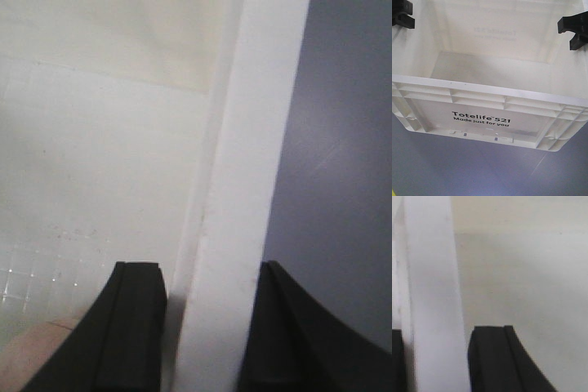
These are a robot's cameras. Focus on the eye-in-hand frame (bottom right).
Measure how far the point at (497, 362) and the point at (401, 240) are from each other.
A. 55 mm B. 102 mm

A

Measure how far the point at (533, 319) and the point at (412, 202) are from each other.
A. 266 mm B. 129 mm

A

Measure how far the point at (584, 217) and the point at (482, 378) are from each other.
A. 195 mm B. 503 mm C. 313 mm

C

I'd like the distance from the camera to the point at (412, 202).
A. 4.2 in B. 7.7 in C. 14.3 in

A

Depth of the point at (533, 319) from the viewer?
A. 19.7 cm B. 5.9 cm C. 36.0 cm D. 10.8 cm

C

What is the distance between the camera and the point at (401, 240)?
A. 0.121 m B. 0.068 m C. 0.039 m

A

